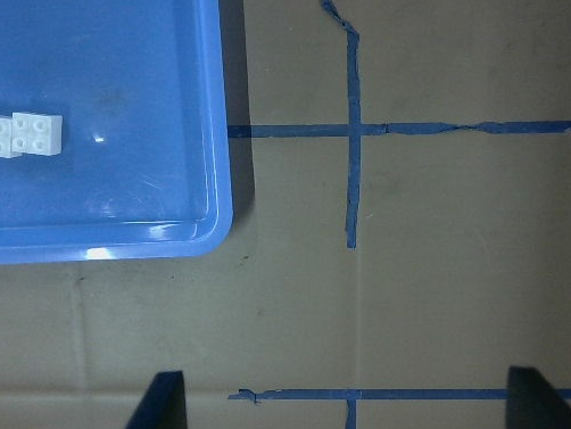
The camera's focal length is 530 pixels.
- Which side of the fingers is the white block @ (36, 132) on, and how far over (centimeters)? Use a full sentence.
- To line the gripper up with the white block @ (36, 132), it needs to move 22.8 centimeters left.
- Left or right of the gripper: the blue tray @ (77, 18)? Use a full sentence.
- From the hand's current position, the blue tray @ (77, 18) is to the left.
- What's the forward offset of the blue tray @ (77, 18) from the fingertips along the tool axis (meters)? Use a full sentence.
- Measured along the approach axis, the fingertips are short of the blue tray @ (77, 18) by 0.288 meters.
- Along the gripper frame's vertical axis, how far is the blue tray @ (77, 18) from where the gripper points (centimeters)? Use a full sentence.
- The up/down move of the end effector in its own frame that lines it up with the blue tray @ (77, 18) is 16.6 centimeters up.
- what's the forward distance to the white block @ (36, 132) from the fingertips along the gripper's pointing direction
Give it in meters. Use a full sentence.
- The approach-axis offset between the TCP and the white block @ (36, 132) is 0.276 meters.
